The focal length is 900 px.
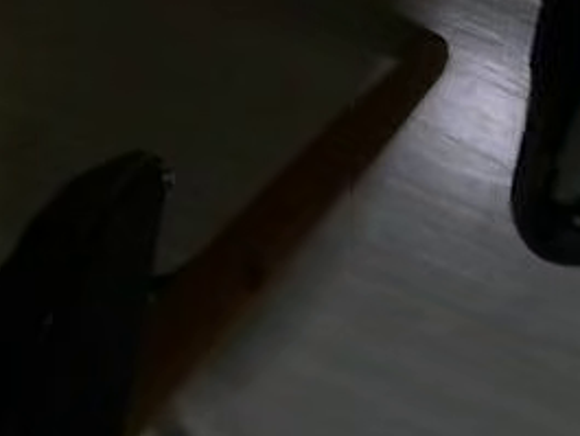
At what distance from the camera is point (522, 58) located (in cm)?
49.4

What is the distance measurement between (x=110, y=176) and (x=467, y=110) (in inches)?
17.26

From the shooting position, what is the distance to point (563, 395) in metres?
0.585

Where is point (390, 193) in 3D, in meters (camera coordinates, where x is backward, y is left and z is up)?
(-0.543, -0.061, 0.015)

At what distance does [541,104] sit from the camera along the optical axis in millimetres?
472

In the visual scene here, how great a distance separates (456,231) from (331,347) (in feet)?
0.385

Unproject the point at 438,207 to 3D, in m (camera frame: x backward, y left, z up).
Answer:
(-0.542, -0.091, 0.007)

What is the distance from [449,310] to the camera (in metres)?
0.570

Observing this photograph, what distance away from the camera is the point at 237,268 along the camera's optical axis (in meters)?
0.300

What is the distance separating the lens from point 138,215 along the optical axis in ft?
0.323

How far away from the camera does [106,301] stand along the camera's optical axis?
0.089 metres

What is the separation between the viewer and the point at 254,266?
304 mm

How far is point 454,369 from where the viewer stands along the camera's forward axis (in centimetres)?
59.1

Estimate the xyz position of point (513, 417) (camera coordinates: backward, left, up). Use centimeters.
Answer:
(-60.0, -14.8, -13.0)
